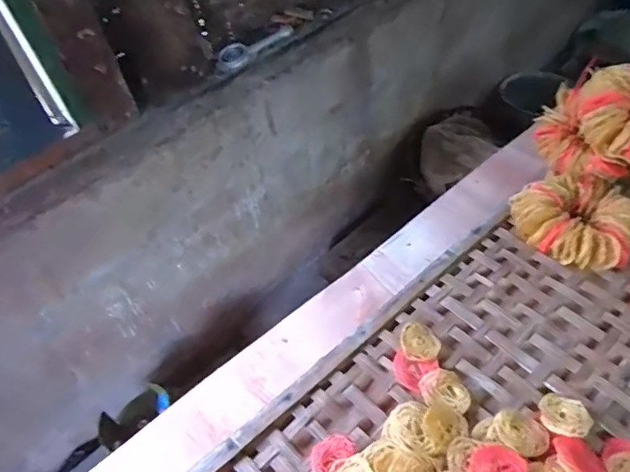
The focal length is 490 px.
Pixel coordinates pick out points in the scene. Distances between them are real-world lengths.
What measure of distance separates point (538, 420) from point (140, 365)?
1.015 meters

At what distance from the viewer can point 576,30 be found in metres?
1.994

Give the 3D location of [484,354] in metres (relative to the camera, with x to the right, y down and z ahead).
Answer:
(0.246, 0.170, 0.704)

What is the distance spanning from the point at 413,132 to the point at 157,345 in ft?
3.414

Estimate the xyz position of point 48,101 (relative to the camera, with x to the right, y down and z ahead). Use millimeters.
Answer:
(-466, -237, 860)

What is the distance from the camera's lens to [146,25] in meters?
0.980

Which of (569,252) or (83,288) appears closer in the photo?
(569,252)

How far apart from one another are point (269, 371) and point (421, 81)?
3.501 feet

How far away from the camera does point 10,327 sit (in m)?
0.993

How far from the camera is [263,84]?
1.157 m

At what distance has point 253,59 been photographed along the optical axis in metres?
1.083

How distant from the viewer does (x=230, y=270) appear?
54.10 inches

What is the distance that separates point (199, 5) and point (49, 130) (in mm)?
402

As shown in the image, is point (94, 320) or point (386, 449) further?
point (94, 320)

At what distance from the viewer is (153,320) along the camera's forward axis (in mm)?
1269

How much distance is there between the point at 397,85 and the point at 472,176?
597 millimetres

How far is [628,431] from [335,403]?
38.2cm

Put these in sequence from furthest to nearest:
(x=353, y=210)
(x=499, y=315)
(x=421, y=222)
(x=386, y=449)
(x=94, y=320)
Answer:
(x=353, y=210)
(x=94, y=320)
(x=421, y=222)
(x=499, y=315)
(x=386, y=449)

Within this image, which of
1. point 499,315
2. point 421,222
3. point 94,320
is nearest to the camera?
point 499,315

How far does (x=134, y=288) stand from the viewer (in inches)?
46.20

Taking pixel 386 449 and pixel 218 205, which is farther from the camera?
pixel 218 205

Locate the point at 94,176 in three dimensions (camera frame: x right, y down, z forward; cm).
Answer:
(-42.7, -11.8, 95.6)

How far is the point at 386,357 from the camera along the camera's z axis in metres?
0.718
